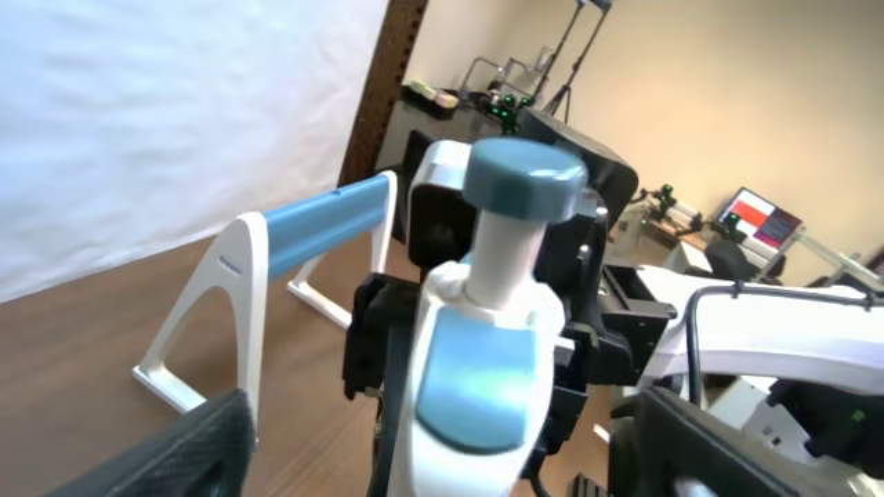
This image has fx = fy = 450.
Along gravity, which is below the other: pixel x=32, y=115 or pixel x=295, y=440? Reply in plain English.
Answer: The one that's lower is pixel x=295, y=440.
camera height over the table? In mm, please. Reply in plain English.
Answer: The lens's height over the table is 509 mm.
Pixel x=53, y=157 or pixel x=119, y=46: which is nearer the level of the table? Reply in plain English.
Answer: Of pixel x=53, y=157 and pixel x=119, y=46, pixel x=53, y=157 is lower.
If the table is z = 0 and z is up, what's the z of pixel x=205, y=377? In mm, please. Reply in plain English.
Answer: Pixel x=205, y=377 is 0 mm above the table.
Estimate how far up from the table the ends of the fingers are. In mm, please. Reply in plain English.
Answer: The tool tip's height over the table is 438 mm.
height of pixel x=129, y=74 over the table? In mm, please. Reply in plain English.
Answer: Pixel x=129, y=74 is 281 mm above the table.
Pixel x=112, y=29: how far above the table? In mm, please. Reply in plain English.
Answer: Relative to the table, the height of pixel x=112, y=29 is 331 mm.
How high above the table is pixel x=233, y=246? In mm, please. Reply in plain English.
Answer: Pixel x=233, y=246 is 246 mm above the table.
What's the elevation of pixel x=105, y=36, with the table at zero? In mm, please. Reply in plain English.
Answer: Pixel x=105, y=36 is 323 mm above the table.
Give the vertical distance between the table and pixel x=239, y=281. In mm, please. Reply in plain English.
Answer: Measured up from the table, pixel x=239, y=281 is at 217 mm.
